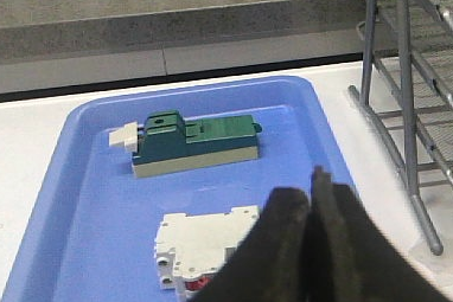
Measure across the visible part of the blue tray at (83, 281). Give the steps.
True span ~ 35.2 cm
Edge pixels: (1, 300), (304, 79)
Span in pixels = sqrt((304 - 1)**2 + (300 - 79)**2) = 375 px
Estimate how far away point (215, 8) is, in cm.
68.4
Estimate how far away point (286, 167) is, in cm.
55.3
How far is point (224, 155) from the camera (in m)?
0.556
